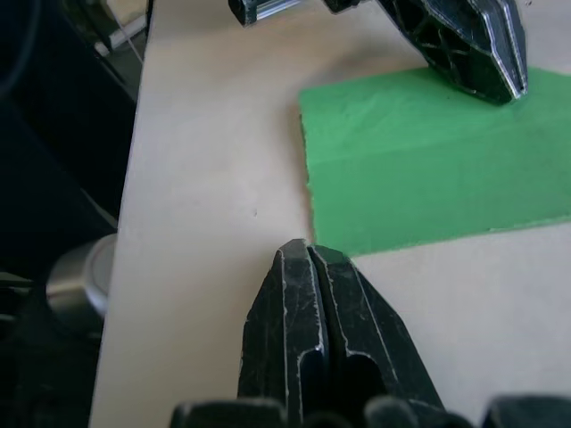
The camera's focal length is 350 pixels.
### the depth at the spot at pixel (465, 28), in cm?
10.9cm.

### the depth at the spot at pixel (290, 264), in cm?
7.6cm.

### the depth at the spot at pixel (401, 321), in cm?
6.5cm.

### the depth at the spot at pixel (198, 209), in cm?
12.5cm.

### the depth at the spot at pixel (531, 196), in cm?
10.0cm.

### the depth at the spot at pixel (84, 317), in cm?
27.2cm.

